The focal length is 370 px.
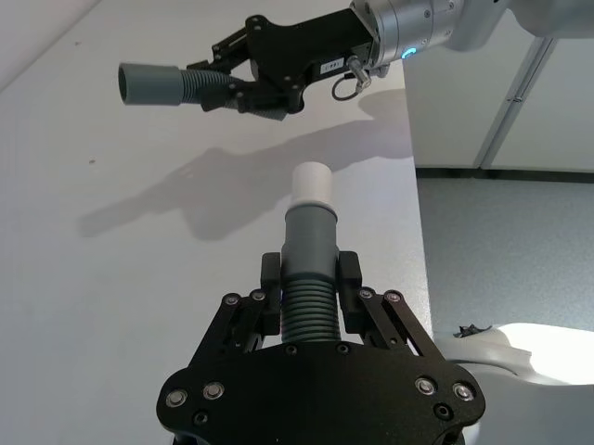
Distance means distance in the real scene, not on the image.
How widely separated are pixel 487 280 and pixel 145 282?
0.989 metres

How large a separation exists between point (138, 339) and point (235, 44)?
0.230 m

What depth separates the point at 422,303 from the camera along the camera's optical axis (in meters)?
0.249

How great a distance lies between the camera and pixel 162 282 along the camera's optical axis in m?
0.262

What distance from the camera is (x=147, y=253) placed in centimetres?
27.7

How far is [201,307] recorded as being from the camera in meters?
0.251

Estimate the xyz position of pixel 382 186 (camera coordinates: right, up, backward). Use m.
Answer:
(0.076, 0.032, -0.320)

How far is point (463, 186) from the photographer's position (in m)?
1.227

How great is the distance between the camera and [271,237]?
0.288 m

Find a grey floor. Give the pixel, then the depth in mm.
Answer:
[501, 241], 1089 mm

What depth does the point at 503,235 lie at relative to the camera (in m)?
1.101

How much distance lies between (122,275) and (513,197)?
1.264m

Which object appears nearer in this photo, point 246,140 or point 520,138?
point 246,140

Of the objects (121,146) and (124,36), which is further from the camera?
(124,36)

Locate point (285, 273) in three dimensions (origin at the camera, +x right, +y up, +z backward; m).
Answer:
(-0.005, -0.023, -0.167)

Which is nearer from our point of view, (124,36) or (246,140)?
(246,140)

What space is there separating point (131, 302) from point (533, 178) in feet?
4.549

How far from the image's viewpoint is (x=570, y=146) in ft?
3.701
